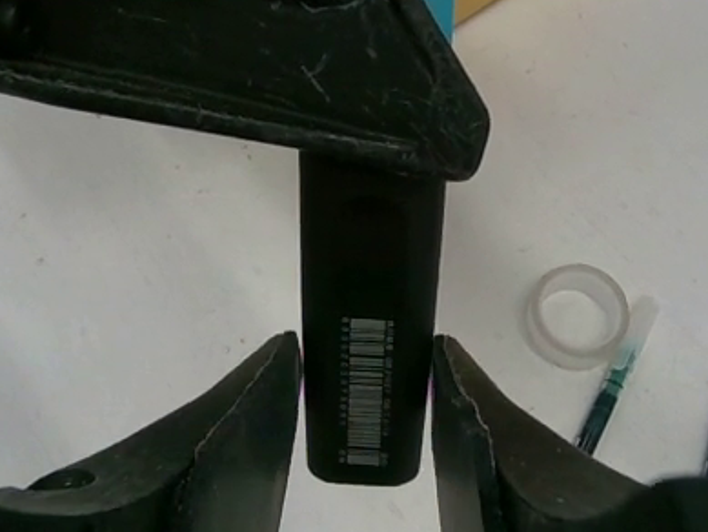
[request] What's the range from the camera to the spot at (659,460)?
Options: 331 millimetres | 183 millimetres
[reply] 331 millimetres
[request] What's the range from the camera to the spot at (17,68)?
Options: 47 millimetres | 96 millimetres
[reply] 96 millimetres
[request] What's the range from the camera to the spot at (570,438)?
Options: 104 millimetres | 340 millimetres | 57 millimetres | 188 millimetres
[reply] 340 millimetres
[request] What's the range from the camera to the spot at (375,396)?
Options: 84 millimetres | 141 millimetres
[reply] 141 millimetres
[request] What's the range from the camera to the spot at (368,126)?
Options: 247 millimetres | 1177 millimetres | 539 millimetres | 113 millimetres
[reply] 113 millimetres
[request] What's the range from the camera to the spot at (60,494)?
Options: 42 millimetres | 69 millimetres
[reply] 69 millimetres
